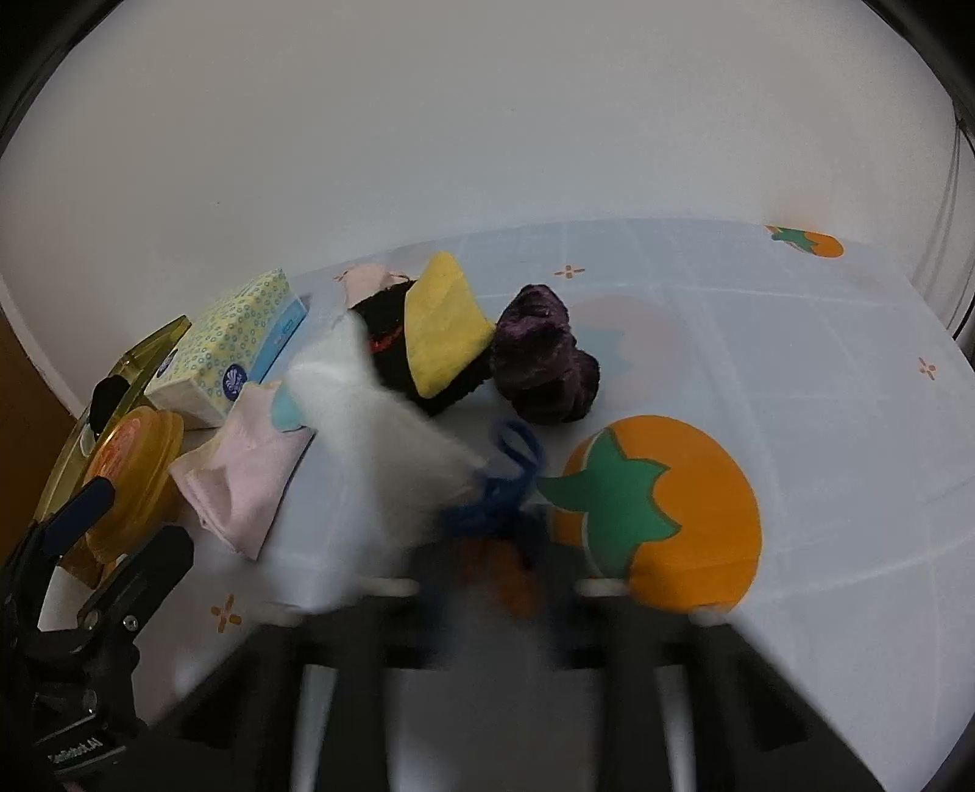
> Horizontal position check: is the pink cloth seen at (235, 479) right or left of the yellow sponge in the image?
left
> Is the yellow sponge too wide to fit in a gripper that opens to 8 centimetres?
no
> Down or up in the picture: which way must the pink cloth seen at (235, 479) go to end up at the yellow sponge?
up
